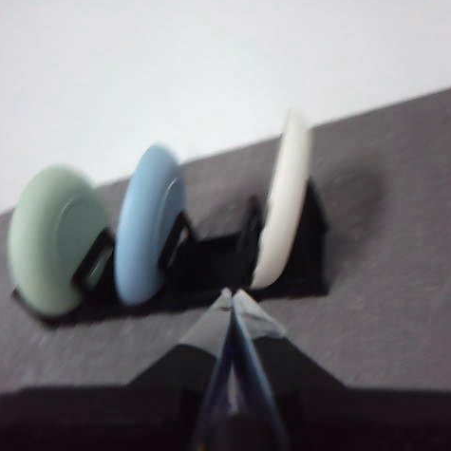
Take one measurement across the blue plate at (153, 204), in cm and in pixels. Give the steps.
Actual size ≈ 18.2 cm
Edge pixels: (126, 305), (168, 151)
Size in pixels = √((168 - 126)² + (305 - 151)²) = 160 px
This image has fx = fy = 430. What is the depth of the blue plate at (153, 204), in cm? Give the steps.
Depth = focal length × actual size / size in pixels = 430 × 18.2 / 160 = 48.9 cm
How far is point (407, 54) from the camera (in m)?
0.678
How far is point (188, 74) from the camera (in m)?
0.778
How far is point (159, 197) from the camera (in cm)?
46.2
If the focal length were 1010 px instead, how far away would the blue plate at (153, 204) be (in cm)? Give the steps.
Depth = focal length × actual size / size in pixels = 1010 × 18.2 / 160 = 114.9 cm
